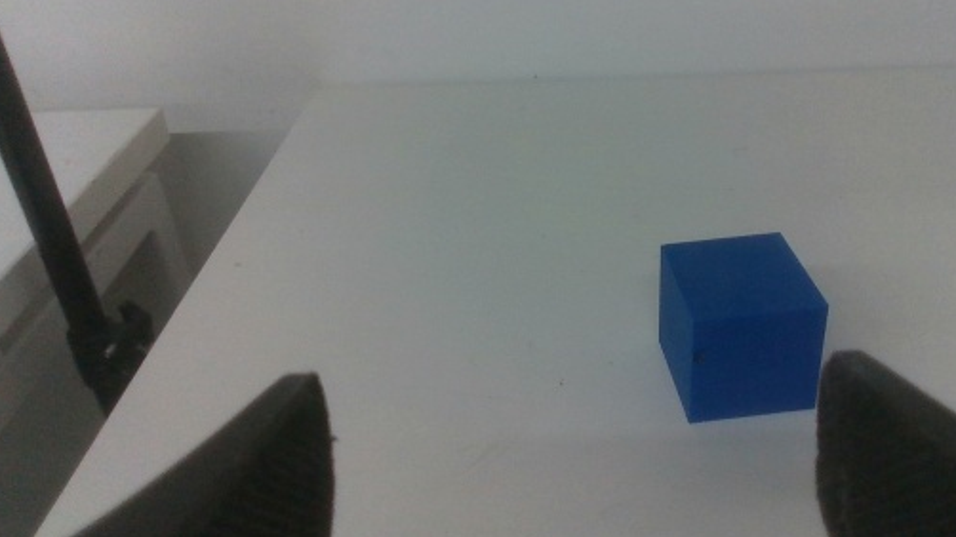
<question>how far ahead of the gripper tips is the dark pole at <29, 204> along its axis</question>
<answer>31.5 centimetres</answer>
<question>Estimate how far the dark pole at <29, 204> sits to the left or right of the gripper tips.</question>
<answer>27.0 centimetres to the left</answer>
